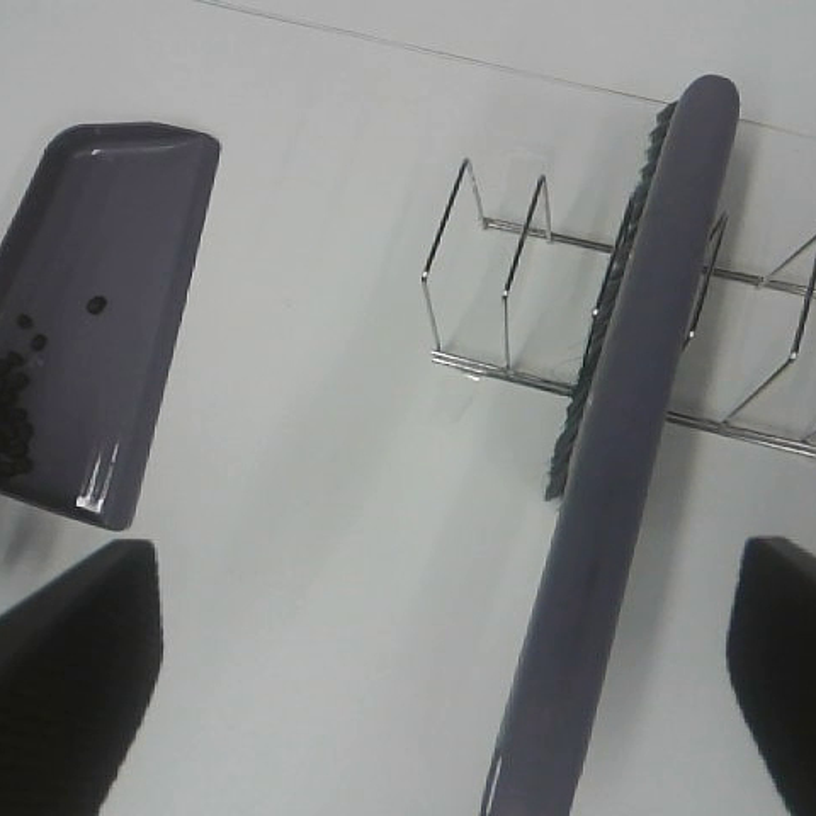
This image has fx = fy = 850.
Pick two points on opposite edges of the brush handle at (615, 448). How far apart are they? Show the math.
Actual size ≈ 2.8 cm
Opposite edges: (579, 439), (653, 459)
Size in pixels = √((653 - 579)² + (459 - 439)²) = 77 px
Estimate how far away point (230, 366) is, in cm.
45.8
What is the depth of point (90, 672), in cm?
8.8
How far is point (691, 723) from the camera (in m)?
0.398
